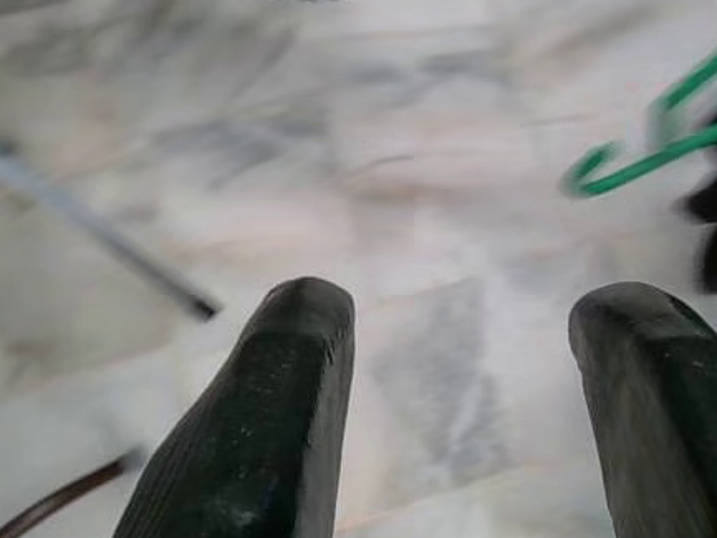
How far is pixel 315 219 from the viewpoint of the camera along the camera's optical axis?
0.921 metres

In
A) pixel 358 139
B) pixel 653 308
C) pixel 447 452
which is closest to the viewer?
pixel 653 308

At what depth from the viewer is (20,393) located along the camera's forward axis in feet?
2.980

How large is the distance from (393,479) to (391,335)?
178 millimetres

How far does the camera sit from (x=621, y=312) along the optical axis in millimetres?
83

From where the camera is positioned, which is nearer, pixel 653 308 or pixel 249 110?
pixel 653 308

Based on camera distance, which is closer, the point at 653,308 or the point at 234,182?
the point at 653,308

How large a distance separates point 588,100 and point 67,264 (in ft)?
2.496

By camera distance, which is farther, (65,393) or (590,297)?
(65,393)

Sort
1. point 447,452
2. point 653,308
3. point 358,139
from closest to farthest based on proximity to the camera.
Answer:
1. point 653,308
2. point 447,452
3. point 358,139

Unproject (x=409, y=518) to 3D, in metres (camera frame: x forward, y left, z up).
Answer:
(0.791, -0.062, -0.297)

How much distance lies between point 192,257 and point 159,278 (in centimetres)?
5.6

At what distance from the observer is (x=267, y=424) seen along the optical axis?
62mm

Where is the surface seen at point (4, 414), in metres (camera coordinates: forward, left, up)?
(0.904, 0.454, -0.188)

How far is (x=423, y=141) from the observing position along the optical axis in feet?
3.071

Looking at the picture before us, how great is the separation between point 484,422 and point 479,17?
59.6cm

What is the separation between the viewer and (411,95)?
96.2cm

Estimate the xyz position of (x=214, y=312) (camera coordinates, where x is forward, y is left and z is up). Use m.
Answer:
(0.893, 0.185, -0.056)

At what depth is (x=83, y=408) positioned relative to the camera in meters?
0.887

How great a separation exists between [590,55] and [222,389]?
0.998m

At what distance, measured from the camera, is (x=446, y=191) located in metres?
0.909

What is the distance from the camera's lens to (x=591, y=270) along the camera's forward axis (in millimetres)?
853

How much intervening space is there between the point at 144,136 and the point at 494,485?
0.689m
